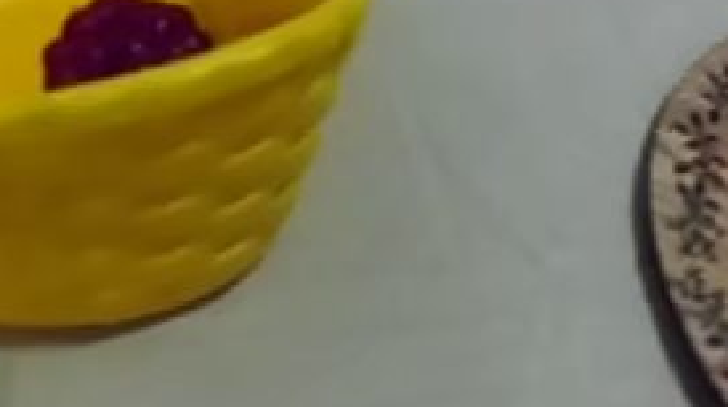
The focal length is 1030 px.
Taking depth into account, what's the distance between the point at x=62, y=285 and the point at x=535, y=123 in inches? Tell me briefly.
8.2 inches
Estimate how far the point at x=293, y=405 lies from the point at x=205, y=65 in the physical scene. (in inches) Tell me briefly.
roughly 4.8 inches
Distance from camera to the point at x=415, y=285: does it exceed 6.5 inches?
yes
